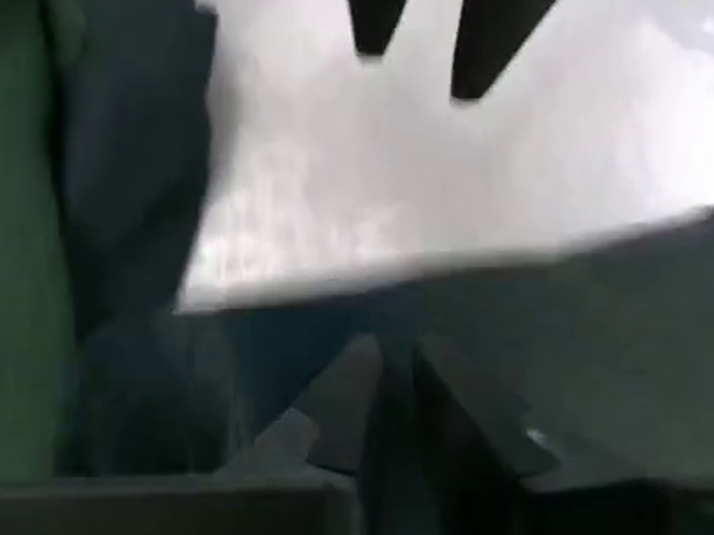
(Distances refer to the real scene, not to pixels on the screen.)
- line length pixel column 449, row 35 to pixel column 288, row 197: 0.13 m
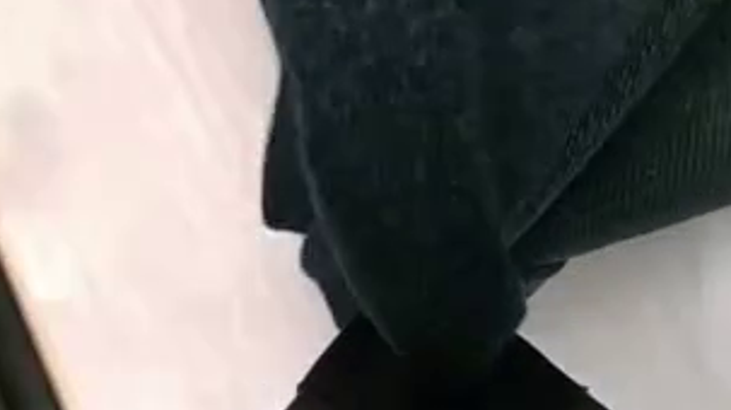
- line length pixel column 669, row 66 to pixel column 589, row 341: 0.06 m
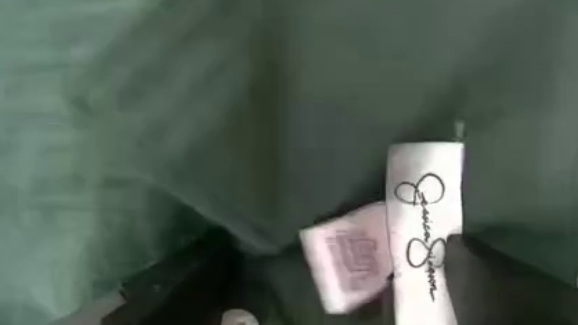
- line length pixel column 392, row 44 to pixel column 114, row 321: 0.08 m
